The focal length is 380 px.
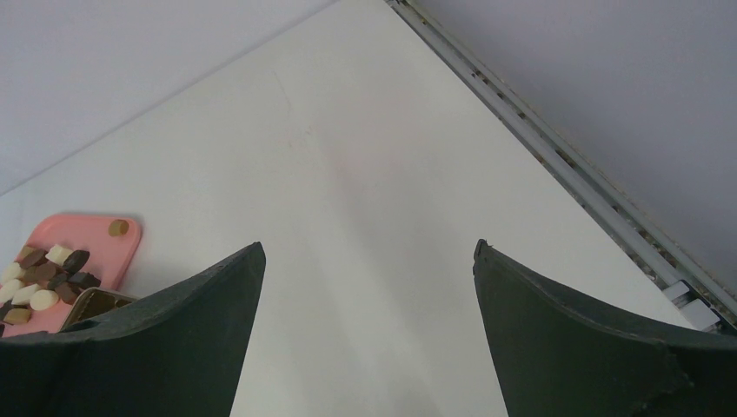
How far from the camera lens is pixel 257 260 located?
139 mm

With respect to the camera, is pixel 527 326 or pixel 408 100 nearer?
pixel 527 326

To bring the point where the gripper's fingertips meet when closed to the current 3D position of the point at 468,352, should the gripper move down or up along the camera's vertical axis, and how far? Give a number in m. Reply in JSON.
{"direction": "down", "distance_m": 0.115}

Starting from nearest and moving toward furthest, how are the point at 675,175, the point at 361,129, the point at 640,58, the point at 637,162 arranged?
the point at 640,58
the point at 675,175
the point at 637,162
the point at 361,129

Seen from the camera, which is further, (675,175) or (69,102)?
(69,102)

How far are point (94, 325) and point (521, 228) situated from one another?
14.72 inches

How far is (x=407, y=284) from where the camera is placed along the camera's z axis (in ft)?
1.276

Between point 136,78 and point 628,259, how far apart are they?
28.86 inches

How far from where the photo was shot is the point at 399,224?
0.423 meters

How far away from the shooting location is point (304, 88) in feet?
1.878

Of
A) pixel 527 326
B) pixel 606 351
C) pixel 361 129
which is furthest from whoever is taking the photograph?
pixel 361 129

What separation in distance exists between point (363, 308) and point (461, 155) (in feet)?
0.685

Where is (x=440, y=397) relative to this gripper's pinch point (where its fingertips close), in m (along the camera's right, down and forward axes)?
(0.063, 0.152, 0.184)

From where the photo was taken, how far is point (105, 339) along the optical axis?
0.060 metres

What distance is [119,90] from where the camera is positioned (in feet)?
2.032

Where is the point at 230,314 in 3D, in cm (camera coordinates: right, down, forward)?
(-4.2, 3.2, 11.2)

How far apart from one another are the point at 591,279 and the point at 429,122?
256 mm

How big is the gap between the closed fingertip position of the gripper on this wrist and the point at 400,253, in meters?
0.261

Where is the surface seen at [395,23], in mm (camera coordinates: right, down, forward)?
(38, -291, 584)

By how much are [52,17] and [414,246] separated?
586 mm

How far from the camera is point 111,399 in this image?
0.062 meters

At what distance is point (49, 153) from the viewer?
652mm

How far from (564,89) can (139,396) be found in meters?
0.459

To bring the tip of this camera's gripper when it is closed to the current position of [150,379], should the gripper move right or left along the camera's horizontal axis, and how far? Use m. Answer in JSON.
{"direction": "left", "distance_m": 0.041}

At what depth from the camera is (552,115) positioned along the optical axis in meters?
0.455

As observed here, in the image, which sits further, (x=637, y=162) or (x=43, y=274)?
(x=43, y=274)

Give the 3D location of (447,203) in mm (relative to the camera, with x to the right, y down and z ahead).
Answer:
(84, -6, 419)
